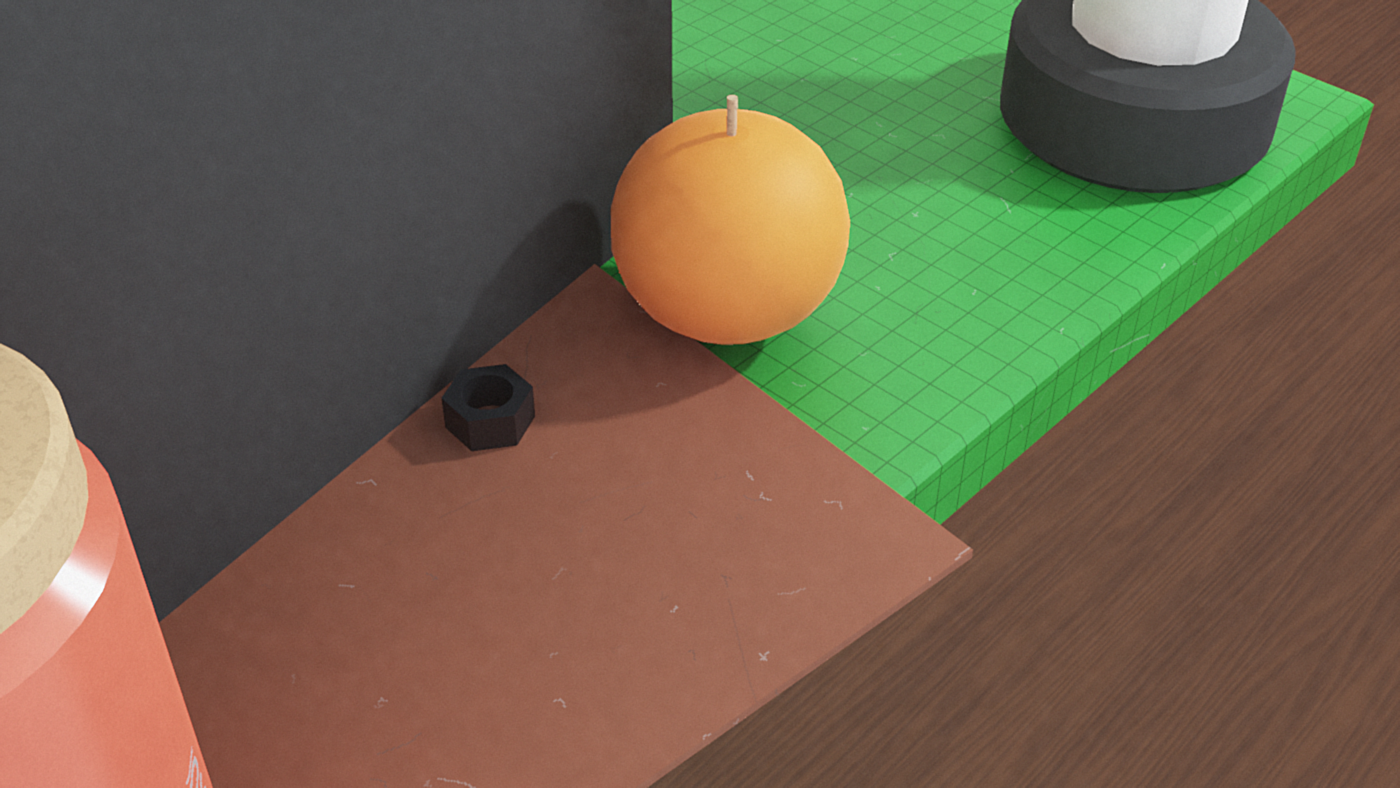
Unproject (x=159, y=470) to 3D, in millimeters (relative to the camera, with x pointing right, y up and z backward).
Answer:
(-111, -16, -337)

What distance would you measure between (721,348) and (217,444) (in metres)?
0.137

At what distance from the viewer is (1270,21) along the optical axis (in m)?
0.490

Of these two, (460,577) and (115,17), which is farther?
(460,577)

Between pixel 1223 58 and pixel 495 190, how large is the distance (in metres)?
0.220

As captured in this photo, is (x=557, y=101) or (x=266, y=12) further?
(x=557, y=101)

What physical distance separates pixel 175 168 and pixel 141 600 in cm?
9.5

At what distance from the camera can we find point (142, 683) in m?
0.249

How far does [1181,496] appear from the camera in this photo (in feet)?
5.087

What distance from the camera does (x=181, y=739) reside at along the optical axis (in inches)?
10.56

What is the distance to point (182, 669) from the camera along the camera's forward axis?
0.346 metres

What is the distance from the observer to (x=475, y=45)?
1.214 ft

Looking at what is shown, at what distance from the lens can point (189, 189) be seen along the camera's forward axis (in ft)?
1.028

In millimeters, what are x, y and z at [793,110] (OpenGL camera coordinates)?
(30, 90, -516)

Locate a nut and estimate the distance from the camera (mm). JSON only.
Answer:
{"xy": [488, 393], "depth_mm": 406}

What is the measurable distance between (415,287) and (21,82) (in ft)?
0.413

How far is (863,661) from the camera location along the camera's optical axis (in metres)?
1.400

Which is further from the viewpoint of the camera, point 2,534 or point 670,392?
point 670,392
